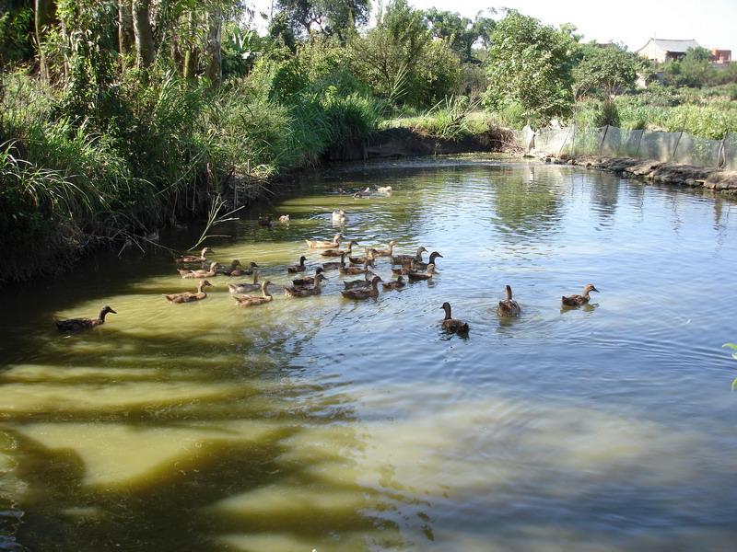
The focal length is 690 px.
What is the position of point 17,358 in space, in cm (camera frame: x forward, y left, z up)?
(801, 406, -95)

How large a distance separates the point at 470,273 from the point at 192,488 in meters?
7.21

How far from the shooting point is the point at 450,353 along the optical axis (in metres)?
8.23

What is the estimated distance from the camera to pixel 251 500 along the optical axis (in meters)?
5.30

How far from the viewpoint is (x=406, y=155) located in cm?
3400

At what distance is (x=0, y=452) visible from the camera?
19.4 ft

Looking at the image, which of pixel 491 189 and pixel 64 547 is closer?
pixel 64 547

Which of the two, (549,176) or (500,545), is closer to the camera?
(500,545)

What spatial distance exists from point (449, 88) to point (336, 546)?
135 ft

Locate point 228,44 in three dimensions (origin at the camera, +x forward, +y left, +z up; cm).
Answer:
(2856, 579, 954)

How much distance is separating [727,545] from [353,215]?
44.9ft

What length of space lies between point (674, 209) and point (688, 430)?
13175 millimetres

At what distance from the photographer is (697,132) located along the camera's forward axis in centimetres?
2495

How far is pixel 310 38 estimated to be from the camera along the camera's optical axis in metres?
49.2

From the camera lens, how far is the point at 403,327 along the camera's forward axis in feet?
30.2

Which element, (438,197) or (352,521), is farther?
(438,197)

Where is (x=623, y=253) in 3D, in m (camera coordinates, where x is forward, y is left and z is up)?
(13.23, -4.86, 0.43)

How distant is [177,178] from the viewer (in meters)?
14.4

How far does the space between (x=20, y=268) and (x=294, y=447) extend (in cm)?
687

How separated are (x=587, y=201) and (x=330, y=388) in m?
14.5

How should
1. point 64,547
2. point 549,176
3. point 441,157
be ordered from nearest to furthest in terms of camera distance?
point 64,547, point 549,176, point 441,157

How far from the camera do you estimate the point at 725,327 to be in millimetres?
8953

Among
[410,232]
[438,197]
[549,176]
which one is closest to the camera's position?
[410,232]
